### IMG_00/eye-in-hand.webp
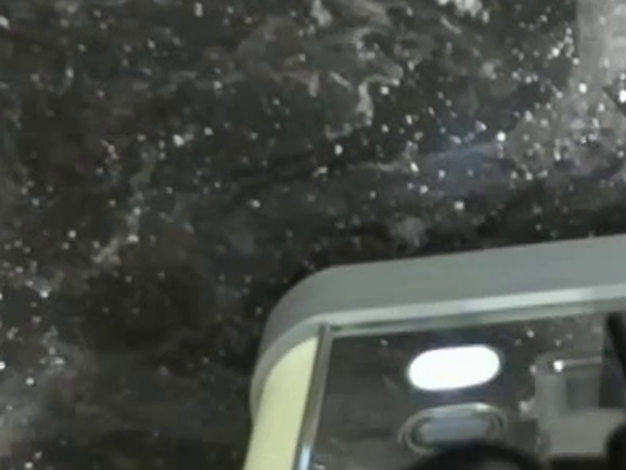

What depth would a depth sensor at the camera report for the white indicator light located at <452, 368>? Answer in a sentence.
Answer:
The range from the camera to the white indicator light located at <452, 368> is 20.7 cm.
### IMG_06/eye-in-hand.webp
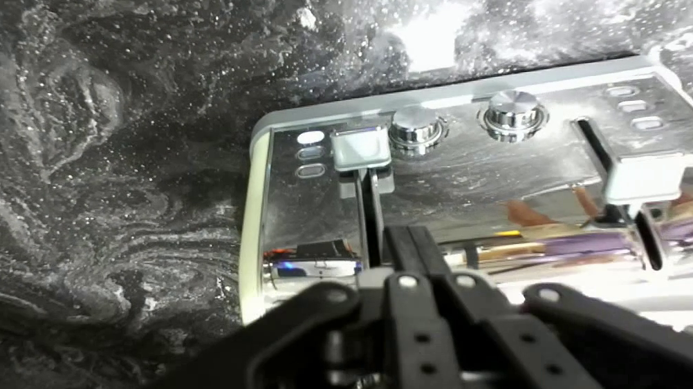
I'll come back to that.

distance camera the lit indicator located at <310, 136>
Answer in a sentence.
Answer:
Looking through the camera, the lit indicator located at <310, 136> is about 30.9 cm away.
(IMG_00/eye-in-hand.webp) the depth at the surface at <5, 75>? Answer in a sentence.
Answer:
The camera sees the surface at <5, 75> at a depth of 23.7 cm.
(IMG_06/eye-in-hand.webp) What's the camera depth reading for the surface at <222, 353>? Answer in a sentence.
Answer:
In camera coordinates, the surface at <222, 353> has a depth of 9.7 cm.
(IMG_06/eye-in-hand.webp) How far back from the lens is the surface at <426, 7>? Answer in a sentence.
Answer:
The surface at <426, 7> has a depth from the camera of 31.3 cm.
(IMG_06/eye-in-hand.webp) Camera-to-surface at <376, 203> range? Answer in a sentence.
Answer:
As far as I can tell, the surface at <376, 203> is 26.6 cm from the camera.
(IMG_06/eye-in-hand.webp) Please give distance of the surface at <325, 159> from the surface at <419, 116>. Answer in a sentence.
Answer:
The actual distance between the surface at <325, 159> and the surface at <419, 116> is close to 6.2 cm.
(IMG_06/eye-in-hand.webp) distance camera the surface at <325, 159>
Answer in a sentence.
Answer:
The scene depth at the surface at <325, 159> is 29.2 cm.
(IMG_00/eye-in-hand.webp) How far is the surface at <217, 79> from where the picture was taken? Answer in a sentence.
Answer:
The estimated depth of the surface at <217, 79> from the camera is 23.1 cm.
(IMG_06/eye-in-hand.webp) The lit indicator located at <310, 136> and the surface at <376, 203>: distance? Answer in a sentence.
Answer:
The Euclidean distance from the lit indicator located at <310, 136> to the surface at <376, 203> measures 6.9 cm.
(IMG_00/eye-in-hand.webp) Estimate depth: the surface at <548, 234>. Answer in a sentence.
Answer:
The surface at <548, 234> sits 24.1 cm from the camera.
